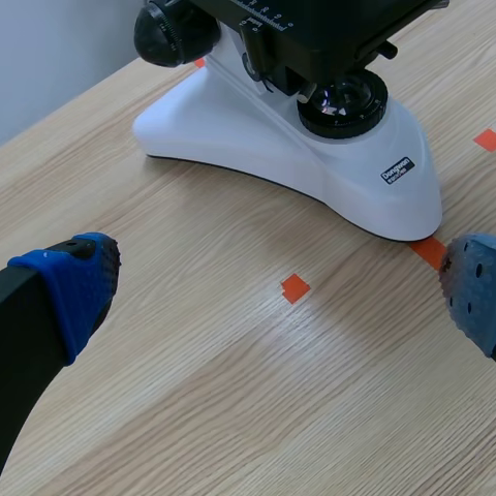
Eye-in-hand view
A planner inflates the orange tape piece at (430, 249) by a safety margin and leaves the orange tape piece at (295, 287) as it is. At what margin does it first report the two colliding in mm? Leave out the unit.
85
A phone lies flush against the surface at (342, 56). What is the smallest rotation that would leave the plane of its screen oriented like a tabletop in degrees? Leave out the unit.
88
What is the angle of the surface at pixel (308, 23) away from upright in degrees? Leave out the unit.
84
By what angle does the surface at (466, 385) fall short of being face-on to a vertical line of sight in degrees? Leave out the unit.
0
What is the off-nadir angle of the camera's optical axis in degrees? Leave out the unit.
32
